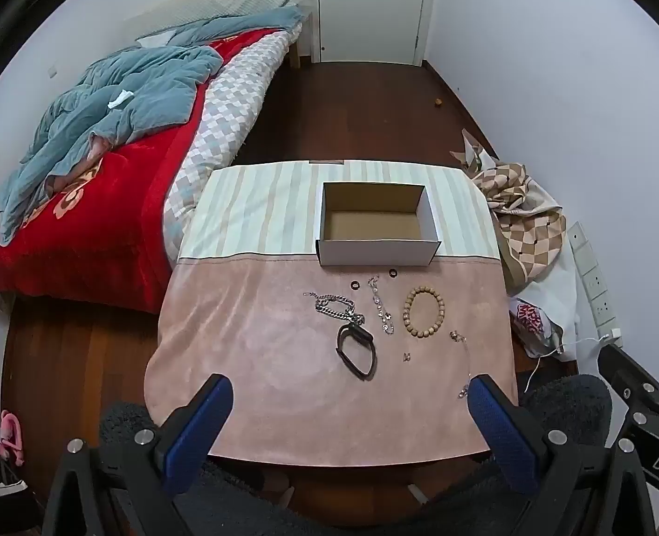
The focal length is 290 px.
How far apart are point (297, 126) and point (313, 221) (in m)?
1.158

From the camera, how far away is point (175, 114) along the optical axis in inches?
24.67

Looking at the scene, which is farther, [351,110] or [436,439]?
[351,110]

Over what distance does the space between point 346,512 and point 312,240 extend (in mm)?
750

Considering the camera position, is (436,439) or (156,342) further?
(156,342)

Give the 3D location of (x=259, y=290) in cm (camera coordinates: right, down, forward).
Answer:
(-10.9, 3.5, 43.8)

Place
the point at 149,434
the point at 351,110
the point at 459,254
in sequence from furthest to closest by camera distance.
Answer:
the point at 351,110, the point at 459,254, the point at 149,434

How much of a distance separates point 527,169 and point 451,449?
115.2 cm

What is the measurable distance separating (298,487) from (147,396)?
0.551m

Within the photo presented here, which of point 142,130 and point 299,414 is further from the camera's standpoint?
point 142,130

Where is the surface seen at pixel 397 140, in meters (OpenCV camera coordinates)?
(0.337, -0.664, 1.342)

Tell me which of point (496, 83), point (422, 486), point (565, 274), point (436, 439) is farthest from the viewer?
point (496, 83)

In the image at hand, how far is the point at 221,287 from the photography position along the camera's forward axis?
1.454ft

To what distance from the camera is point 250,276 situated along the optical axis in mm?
451

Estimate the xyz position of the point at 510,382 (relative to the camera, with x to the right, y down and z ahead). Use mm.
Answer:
(276, 171, 347)

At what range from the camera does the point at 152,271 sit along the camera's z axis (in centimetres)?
54.7

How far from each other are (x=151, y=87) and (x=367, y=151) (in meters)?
0.986

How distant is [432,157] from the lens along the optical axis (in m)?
1.277

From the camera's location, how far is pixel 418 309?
0.416m

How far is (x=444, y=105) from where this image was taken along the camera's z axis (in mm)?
1578

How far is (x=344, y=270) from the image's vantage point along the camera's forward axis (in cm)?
45.3

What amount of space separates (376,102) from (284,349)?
1.678m

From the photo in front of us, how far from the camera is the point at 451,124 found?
1451mm
